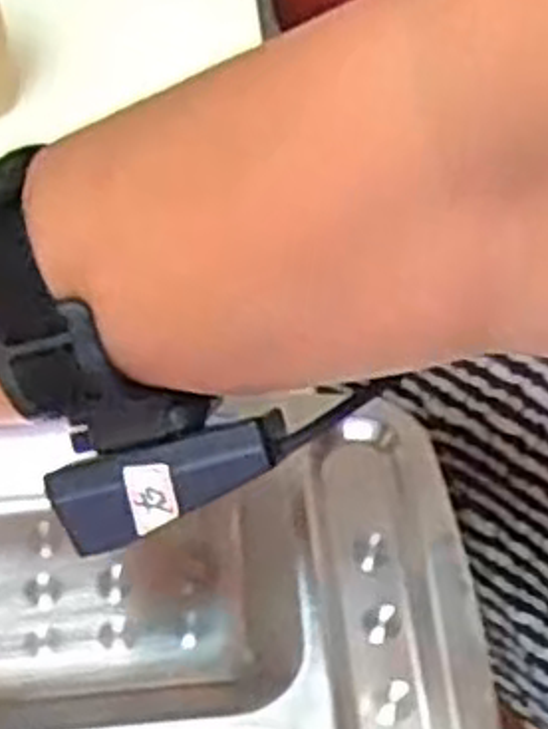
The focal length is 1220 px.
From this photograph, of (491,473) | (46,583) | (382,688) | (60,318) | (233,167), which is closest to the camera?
(233,167)

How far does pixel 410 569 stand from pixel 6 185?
7.34 inches

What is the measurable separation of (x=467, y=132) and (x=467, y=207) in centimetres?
1.8

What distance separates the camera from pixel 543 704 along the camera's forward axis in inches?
19.41

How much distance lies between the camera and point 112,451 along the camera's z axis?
1.167 ft

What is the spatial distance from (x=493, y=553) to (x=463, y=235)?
0.23 m

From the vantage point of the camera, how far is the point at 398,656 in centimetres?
39.7

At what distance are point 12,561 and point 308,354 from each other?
17.5 cm

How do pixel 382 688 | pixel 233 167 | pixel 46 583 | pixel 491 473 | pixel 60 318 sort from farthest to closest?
pixel 491 473, pixel 46 583, pixel 382 688, pixel 60 318, pixel 233 167

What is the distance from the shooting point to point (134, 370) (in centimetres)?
33.1

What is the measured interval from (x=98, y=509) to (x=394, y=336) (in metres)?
0.11

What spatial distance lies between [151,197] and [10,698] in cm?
19.5

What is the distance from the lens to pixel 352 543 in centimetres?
42.1

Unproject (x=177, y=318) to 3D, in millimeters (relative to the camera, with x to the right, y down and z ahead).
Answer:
(-24, -11, 313)

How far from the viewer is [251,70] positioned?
295 mm

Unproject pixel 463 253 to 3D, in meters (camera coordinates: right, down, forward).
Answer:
(0.044, -0.025, 0.286)

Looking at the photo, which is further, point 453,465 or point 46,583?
point 453,465

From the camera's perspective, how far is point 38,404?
1.101 feet

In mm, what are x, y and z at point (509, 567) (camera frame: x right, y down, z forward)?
(93, 80, 480)

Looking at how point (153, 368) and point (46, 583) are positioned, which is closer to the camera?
point (153, 368)

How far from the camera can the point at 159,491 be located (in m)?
0.35

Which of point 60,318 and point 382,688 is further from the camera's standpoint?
point 382,688

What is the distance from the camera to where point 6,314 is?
327mm
